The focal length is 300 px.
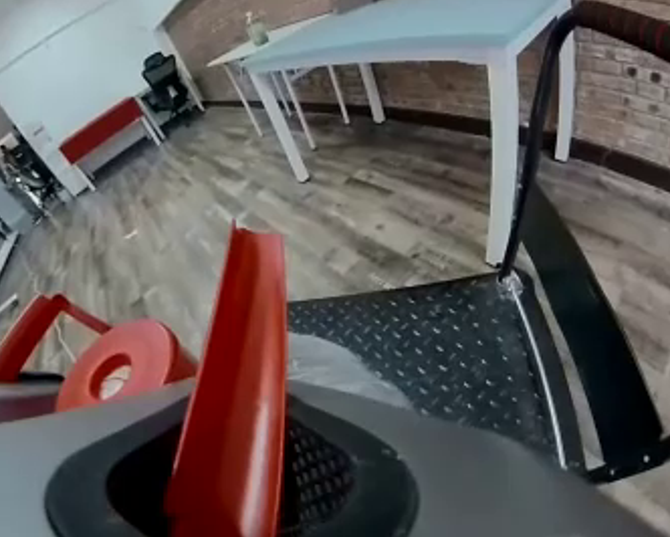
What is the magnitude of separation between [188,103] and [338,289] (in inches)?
161.86

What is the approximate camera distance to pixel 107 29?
250.7 cm

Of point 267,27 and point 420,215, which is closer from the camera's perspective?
point 420,215

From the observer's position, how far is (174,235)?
170.9cm

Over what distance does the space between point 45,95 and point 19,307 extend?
2.994m

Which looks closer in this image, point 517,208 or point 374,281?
point 517,208

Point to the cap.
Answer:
[114,366]

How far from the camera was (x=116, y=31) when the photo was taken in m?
2.591

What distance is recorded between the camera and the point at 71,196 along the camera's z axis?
3.113 meters

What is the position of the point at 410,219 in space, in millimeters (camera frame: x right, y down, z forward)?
(319, -201, 1295)

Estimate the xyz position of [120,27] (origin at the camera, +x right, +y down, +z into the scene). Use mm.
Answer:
(-2696, -3269, 2601)

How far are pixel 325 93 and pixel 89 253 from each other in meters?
2.266

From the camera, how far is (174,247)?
5.301ft

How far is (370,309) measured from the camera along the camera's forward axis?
87.0cm

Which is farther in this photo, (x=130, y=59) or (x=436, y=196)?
(x=130, y=59)

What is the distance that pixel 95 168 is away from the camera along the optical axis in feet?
10.665

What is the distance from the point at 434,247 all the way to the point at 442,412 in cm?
65.3

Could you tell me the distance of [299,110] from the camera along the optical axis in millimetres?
1698
